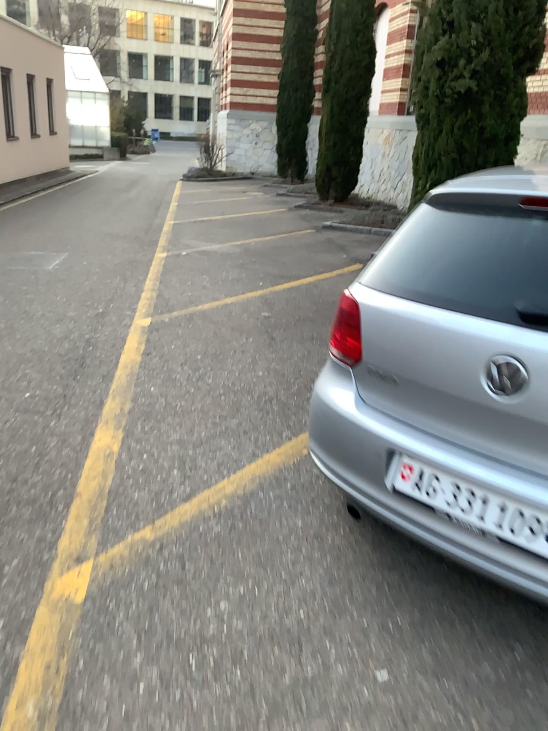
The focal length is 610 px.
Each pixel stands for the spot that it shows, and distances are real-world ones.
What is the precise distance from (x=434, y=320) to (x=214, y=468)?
1.45 m

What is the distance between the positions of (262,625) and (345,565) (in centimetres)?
44

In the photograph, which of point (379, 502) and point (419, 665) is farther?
point (379, 502)

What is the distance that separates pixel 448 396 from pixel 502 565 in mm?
517

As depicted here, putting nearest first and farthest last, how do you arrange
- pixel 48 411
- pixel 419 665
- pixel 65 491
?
pixel 419 665 → pixel 65 491 → pixel 48 411

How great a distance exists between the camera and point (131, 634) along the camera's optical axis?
1.90 meters

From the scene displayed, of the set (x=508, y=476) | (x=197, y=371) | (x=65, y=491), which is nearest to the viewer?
(x=508, y=476)

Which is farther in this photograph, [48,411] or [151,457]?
[48,411]

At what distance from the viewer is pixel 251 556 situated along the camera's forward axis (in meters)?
2.30

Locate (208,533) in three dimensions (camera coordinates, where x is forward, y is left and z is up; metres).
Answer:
(2.42, 0.26, -0.70)

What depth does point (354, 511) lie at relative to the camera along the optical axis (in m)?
2.58

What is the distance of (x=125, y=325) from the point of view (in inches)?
190

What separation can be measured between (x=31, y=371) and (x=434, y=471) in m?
2.91

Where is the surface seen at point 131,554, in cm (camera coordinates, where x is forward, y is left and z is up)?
(227, 53, -73)

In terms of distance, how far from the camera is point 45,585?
209cm

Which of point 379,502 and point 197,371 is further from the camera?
point 197,371

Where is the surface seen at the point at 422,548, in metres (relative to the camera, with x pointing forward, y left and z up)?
(2.38, -0.59, -0.75)

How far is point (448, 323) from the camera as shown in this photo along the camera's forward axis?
1.79 metres

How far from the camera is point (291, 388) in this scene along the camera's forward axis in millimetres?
3787

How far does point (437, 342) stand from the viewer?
1.81 m

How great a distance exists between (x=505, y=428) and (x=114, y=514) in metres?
1.60

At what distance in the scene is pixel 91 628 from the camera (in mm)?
1930

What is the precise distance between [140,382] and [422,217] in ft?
7.42
